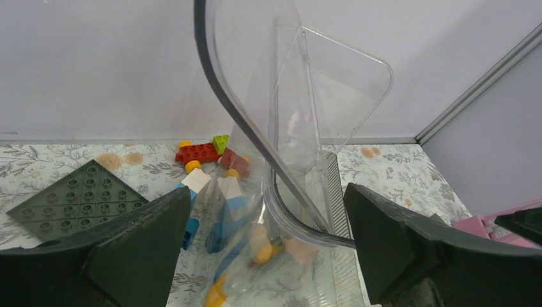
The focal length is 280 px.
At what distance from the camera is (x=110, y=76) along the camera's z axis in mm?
403

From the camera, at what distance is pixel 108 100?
43.4 cm

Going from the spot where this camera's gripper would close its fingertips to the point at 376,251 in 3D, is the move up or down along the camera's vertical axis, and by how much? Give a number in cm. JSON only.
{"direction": "down", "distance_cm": 1.9}

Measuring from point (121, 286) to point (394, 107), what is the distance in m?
0.765

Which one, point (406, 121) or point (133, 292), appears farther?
point (406, 121)

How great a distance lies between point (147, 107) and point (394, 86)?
0.543 meters

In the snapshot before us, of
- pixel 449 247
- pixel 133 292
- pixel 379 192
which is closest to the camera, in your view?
pixel 449 247

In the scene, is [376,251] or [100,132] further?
[100,132]

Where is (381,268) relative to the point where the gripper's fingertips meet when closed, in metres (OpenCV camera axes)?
(0.043, 0.024, -0.047)

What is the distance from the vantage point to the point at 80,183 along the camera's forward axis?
1.369ft

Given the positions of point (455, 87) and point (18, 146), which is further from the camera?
point (455, 87)

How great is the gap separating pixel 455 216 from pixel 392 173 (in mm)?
198

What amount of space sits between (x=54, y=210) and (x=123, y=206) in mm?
87

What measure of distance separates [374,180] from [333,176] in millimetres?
308

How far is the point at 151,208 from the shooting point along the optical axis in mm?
104

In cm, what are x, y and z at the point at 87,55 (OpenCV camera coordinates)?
(-25.2, -13.7, 37.0)

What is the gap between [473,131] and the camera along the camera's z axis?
79.6 centimetres

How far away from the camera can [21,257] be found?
0.049m

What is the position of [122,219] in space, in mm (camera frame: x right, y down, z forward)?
(-51, 21, 93)

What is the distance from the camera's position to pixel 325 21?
1.465 feet

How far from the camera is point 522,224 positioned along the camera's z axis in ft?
1.057

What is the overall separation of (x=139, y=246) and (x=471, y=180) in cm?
95.7

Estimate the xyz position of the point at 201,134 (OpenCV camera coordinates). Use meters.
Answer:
(-0.146, -0.045, 0.561)

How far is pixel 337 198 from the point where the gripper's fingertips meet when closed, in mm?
285

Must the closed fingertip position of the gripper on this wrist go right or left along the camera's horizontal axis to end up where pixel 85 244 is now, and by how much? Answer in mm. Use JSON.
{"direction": "left", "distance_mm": 45}

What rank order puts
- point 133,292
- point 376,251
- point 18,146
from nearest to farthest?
1. point 133,292
2. point 376,251
3. point 18,146

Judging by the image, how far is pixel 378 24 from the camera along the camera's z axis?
0.488 meters
